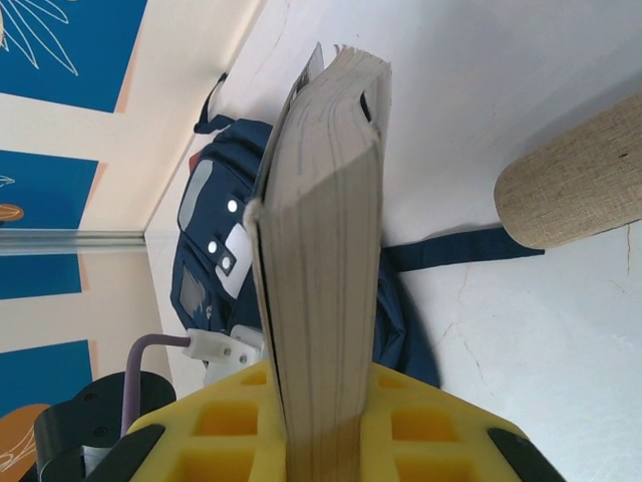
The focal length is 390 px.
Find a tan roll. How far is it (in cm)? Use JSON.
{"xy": [572, 186], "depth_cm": 22.5}
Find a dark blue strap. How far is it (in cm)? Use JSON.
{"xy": [461, 246], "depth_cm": 31.0}
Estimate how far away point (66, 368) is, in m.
0.771
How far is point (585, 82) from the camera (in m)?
0.245
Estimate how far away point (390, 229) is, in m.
0.366
